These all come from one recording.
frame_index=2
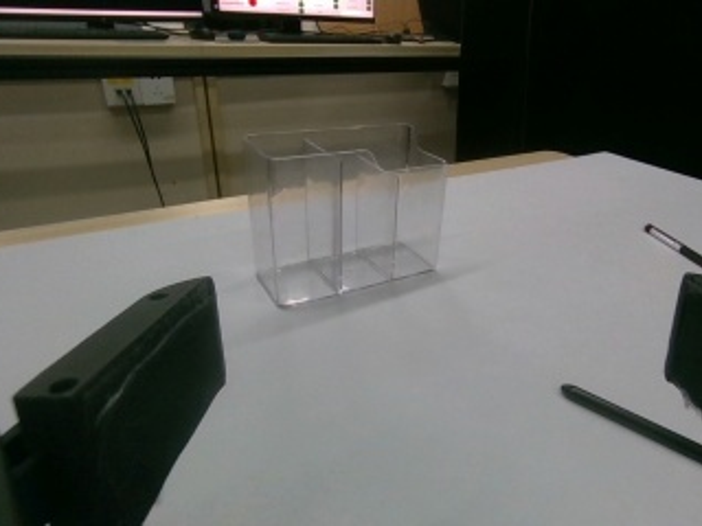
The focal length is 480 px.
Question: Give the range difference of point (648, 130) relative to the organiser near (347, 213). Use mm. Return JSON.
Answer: {"result_mm": 815}

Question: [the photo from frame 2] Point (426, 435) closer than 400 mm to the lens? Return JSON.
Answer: {"result": true}

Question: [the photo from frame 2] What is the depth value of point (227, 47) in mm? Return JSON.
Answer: {"result_mm": 1353}

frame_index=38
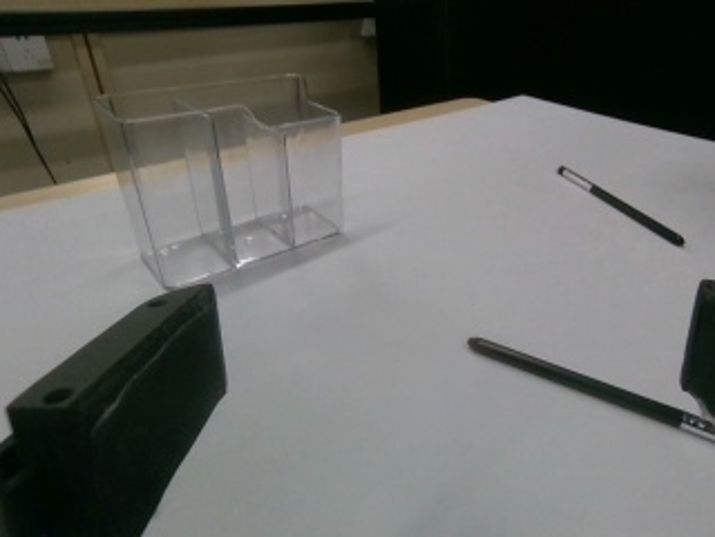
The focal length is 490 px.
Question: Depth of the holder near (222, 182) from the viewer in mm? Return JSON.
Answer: {"result_mm": 282}

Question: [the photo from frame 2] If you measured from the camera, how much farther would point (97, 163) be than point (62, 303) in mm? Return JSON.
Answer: {"result_mm": 1046}

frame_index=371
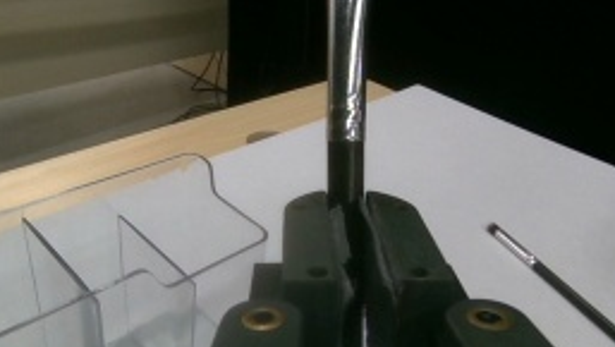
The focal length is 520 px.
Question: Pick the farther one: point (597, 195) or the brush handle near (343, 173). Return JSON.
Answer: {"result": "point (597, 195)"}

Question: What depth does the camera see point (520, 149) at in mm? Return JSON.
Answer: {"result_mm": 561}

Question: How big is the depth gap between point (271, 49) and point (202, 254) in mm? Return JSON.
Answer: {"result_mm": 1271}

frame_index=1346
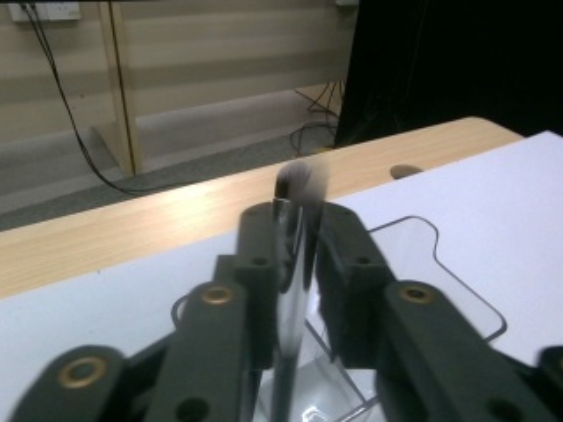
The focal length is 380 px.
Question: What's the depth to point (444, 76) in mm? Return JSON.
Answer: {"result_mm": 1278}

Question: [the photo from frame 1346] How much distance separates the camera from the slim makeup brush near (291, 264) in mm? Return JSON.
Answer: {"result_mm": 91}

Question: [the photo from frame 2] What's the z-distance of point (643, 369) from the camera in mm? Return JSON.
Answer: {"result_mm": 260}

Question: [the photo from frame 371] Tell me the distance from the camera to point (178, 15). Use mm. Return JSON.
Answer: {"result_mm": 1761}

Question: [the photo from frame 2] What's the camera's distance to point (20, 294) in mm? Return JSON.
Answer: {"result_mm": 334}

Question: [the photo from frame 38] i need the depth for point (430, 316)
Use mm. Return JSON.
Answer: {"result_mm": 271}

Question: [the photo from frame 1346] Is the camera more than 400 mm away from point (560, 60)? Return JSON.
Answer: {"result": true}

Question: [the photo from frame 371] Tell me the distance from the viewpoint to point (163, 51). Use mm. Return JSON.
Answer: {"result_mm": 1775}

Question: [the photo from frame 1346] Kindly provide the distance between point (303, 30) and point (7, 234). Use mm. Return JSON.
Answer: {"result_mm": 1524}

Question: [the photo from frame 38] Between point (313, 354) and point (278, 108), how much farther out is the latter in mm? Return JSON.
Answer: {"result_mm": 92}

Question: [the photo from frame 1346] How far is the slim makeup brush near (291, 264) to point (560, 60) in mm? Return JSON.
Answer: {"result_mm": 1166}

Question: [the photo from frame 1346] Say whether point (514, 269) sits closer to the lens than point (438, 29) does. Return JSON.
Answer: {"result": true}

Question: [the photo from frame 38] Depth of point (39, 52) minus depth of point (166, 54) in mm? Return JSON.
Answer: {"result_mm": -203}

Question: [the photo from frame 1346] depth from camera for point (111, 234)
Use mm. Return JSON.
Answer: {"result_mm": 323}

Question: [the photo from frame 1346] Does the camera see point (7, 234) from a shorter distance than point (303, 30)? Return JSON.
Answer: {"result": true}

